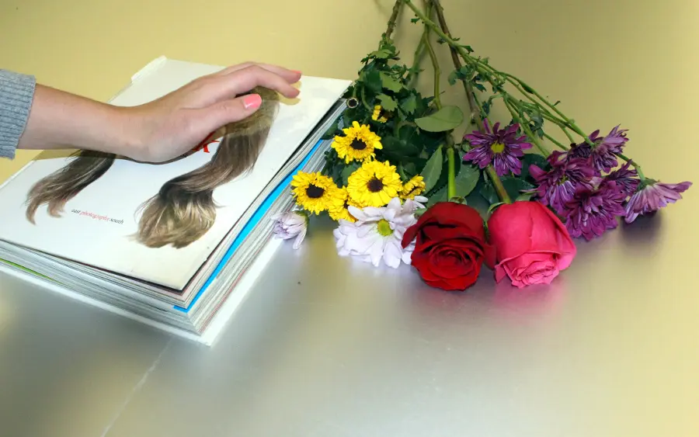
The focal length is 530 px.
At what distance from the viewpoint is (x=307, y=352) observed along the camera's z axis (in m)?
0.56

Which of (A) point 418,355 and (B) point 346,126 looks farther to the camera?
(B) point 346,126

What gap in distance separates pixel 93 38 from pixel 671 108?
1001 mm

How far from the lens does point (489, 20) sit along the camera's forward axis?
0.90 m

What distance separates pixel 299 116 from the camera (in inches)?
27.0

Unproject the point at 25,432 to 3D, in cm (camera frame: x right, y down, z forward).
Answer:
(-32, 21, 53)

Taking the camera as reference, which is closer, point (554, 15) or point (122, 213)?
point (122, 213)

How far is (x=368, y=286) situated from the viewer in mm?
605

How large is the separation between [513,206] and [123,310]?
17.7 inches

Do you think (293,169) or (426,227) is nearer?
(426,227)

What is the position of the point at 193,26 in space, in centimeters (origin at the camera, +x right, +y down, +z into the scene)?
(-29, -36, 100)

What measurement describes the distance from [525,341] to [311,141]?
0.34 meters

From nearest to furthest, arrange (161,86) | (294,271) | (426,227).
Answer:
(426,227), (294,271), (161,86)

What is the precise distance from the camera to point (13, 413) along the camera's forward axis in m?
0.55

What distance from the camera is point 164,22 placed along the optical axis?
3.37ft

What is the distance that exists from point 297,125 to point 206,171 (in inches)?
5.0

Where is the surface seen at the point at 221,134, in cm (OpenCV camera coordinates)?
(-17, -11, 69)

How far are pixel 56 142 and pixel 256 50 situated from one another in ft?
1.31

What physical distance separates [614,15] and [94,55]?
0.92 m

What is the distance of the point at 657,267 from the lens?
1.89 feet

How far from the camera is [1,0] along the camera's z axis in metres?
1.13

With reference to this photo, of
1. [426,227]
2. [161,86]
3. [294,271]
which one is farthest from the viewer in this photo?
[161,86]

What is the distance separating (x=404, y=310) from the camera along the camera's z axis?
58 centimetres
